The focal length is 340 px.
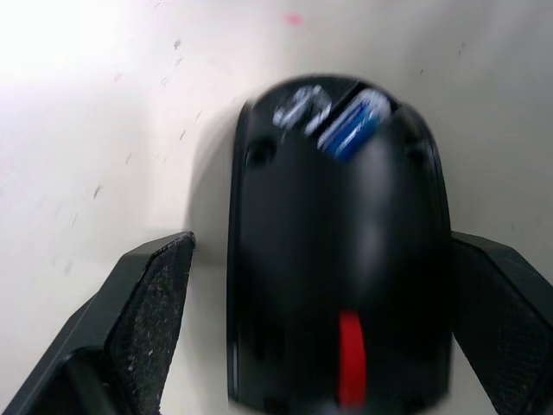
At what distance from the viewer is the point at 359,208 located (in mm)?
88

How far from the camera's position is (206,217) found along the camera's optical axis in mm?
106

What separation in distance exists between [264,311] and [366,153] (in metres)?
0.049

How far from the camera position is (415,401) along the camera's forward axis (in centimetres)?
7.9

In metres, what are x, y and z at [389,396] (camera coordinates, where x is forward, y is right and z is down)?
(0.078, 0.026, 0.044)

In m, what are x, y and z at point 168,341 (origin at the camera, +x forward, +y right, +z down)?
(0.079, -0.025, 0.031)

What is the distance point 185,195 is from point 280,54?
0.061 meters

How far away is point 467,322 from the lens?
8.1 centimetres

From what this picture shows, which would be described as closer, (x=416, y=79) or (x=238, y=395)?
(x=238, y=395)

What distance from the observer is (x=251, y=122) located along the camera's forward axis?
0.321 ft

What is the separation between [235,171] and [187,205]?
0.023m

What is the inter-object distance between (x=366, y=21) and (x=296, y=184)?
0.260ft

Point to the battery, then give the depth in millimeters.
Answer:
[352, 125], 93 millimeters

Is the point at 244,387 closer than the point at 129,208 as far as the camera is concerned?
Yes

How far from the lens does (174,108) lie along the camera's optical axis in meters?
0.116

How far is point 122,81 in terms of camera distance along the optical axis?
4.69 inches

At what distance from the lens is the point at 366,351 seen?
79 mm
